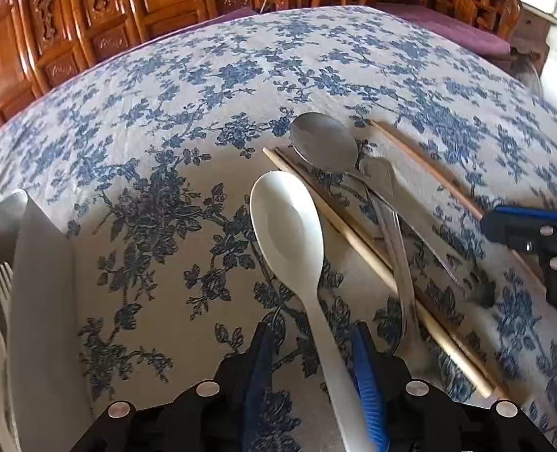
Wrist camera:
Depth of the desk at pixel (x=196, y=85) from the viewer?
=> 28.7 cm
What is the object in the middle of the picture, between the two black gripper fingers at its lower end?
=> It is a white spoon.
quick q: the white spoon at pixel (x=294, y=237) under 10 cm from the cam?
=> no
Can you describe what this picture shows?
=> A black gripper is positioned over a table with a floral surface, where spoons and thin wooden sticks are lying, with carved wood in the background.
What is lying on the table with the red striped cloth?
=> The cloth isn't red and striped; it has a blue floral pattern on a pale background, with spoons and thin sticks lying on it.
